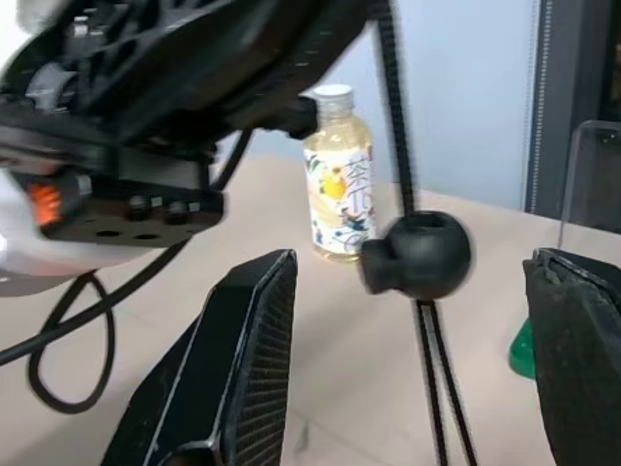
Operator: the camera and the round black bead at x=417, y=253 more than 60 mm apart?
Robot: yes
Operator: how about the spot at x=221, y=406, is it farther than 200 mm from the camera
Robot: no
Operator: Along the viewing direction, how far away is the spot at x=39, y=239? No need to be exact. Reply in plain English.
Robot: Approximately 163 mm.
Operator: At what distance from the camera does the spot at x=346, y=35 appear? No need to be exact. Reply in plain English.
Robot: It's 99 mm away.
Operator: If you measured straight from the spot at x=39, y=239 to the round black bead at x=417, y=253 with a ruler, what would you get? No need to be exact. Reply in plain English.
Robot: 115 mm or so.
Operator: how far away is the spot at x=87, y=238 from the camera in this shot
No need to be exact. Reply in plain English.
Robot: I'd estimate 142 mm.
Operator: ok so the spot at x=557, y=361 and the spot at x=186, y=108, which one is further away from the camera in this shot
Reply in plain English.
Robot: The spot at x=186, y=108.
